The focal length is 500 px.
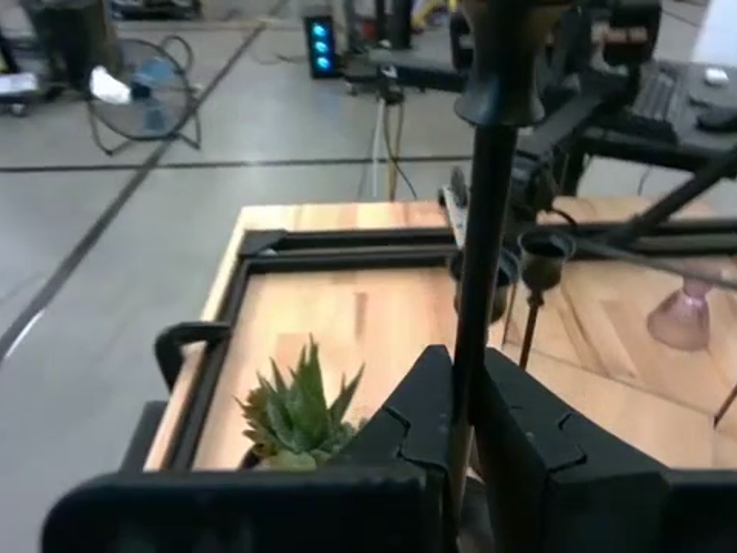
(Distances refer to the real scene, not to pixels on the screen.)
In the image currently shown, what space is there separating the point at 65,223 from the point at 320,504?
293.6 centimetres

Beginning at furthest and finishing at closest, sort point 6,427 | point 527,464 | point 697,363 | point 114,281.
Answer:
1. point 114,281
2. point 6,427
3. point 697,363
4. point 527,464

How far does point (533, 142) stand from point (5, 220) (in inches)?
112.66

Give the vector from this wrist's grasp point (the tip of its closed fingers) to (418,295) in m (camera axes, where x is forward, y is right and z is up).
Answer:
(0.524, 0.044, -0.004)

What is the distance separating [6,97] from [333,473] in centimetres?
423.1

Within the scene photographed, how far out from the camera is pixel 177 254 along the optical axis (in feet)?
7.45

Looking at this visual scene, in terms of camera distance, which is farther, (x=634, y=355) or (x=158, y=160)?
(x=158, y=160)

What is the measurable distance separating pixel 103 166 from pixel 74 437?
1.98m

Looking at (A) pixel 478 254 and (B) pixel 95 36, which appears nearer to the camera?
(A) pixel 478 254

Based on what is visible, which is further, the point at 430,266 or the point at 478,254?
the point at 430,266

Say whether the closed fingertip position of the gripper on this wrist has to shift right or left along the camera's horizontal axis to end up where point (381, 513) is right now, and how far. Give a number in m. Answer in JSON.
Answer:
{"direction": "left", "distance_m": 0.020}

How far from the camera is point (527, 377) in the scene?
0.283 ft

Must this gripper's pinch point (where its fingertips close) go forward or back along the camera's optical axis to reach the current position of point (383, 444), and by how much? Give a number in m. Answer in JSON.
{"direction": "back", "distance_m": 0.044}

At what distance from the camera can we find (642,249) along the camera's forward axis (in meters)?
0.66

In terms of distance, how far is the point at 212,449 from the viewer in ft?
1.57

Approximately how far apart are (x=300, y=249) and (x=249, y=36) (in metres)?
4.44

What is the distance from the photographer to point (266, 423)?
39.6 centimetres

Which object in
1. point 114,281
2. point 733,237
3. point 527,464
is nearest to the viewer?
point 527,464

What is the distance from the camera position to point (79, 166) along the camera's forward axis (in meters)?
3.01

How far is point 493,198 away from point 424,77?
910 millimetres

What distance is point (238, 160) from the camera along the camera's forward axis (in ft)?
9.38

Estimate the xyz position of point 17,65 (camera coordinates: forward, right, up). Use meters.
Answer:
(3.447, -2.261, 1.369)

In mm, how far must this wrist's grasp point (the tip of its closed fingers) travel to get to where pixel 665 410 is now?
393

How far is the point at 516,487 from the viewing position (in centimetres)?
6.9

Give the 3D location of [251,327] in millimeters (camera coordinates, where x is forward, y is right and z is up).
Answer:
(611, -139, -62)

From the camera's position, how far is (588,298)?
597mm

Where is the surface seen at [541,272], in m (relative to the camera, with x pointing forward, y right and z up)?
(0.296, 0.106, 0.002)
